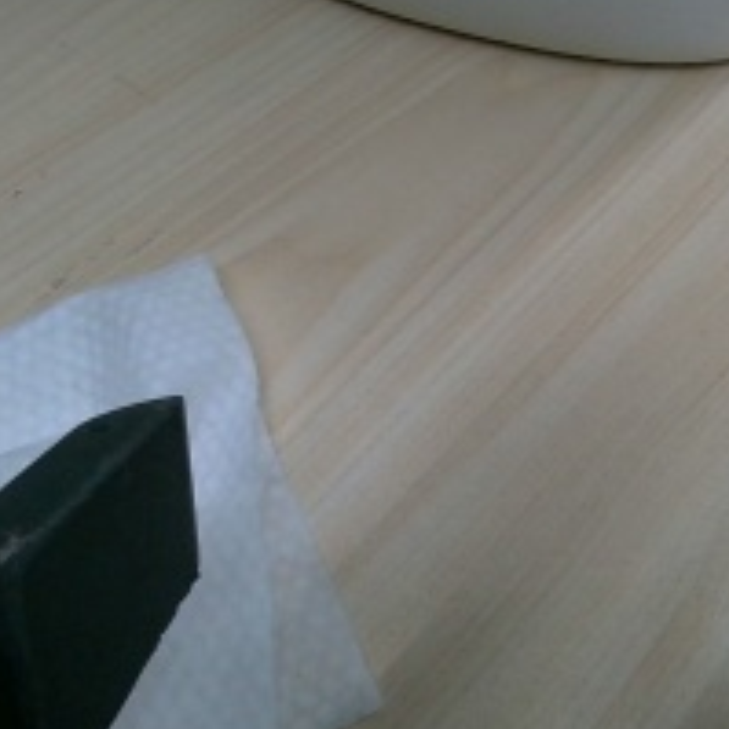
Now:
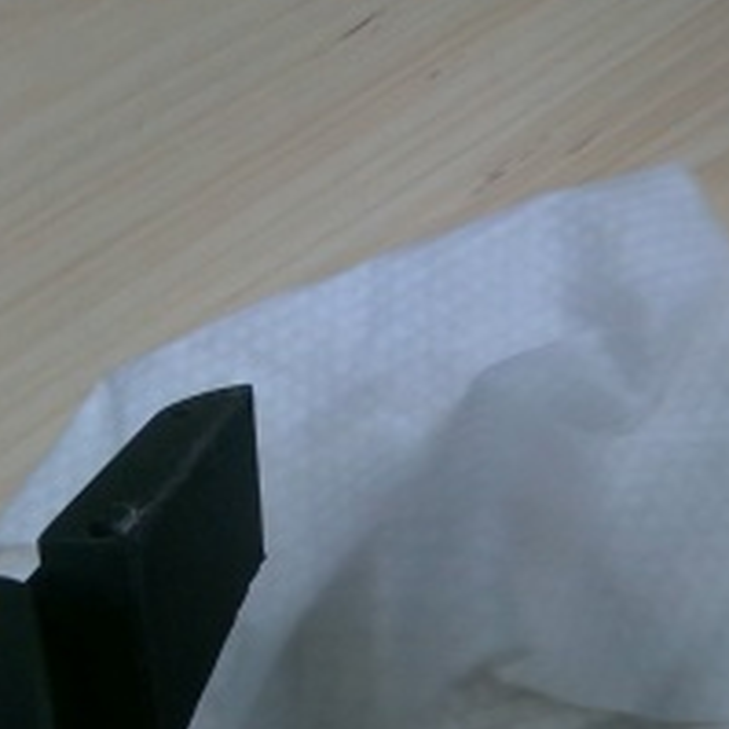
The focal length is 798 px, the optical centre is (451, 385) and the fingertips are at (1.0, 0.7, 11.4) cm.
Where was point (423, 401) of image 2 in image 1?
out of view
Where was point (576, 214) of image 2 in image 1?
[99, 311]
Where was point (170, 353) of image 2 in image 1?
out of view
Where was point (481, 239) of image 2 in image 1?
[6, 344]
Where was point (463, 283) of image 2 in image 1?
out of view
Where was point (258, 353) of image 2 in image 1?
out of view
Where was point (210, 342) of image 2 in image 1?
out of view
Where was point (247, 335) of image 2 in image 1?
out of view
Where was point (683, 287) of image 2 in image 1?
[187, 367]
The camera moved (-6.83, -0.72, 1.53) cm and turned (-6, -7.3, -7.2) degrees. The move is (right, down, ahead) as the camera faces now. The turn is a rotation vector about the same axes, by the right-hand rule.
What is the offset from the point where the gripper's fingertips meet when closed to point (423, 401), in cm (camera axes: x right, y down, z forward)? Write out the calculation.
Match in image 1: out of view, so can't triangulate
Depth ≈ 13.7 cm
Right of the camera = (x - centre x) × depth / focal length = (423 - 451) × 13.7 / 798 = -0.5 cm
Down from the camera = (y - centre y) × depth / focal length = (401 - 385) × 13.7 / 798 = 0.3 cm
Offset = (right, down, depth) - fingertips = (-0.5, 0.3, 13.7) - (1.0, 0.7, 11.4) = (-1.5, -0.4, 2.3) cm
Between the fingers? no
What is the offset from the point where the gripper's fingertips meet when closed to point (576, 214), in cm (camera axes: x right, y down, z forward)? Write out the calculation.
Match in image 1: (99, 311)
Lens distortion: small
Corrected for the turn = (99, 311) rotated by (6, 7.3, 7.2) degrees = (226, 195)
Parallax in x = 226 - 576 = -350 px
Pixels from centre = 226 - 451 = -225 px
Depth = (focal length × move right - pixels from centre × move ahead) / parallax = (798 × (-6.83) - (-225) × 1.53) / (-350) = (-5450.34 - (-344.25)) / (-350) = -5106.09 / (-350) = 14.6 cm
Right of the camera = (x - centre x) × depth / focal length = (576 - 451) × 14.6 / 798 = 2.3 cm
Down from the camera = (y - centre y) × depth / focal length = (214 - 385) × 14.6 / 798 = -3.1 cm
Offset = (right, down, depth) - fingertips = (2.3, -3.1, 14.6) - (1.0, 0.7, 11.4) = (1.3, -3.8, 3.2) cm
Between the fingers? no
